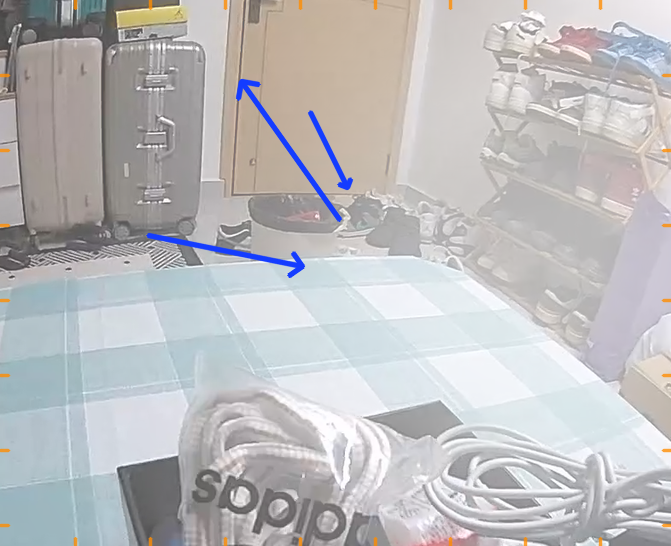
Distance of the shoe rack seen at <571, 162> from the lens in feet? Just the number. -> 5.3
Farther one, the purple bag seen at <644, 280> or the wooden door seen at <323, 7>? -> wooden door
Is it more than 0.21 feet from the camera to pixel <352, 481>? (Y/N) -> Y
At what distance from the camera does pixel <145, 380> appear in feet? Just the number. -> 1.2
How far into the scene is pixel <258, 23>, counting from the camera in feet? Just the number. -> 7.2
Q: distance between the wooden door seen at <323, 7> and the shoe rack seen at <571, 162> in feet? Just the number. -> 4.4
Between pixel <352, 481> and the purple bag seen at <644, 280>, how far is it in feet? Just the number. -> 4.7
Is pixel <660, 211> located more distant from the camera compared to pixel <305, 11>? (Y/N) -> N
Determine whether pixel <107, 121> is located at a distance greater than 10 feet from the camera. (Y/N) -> N
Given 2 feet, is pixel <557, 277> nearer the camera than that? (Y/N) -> N
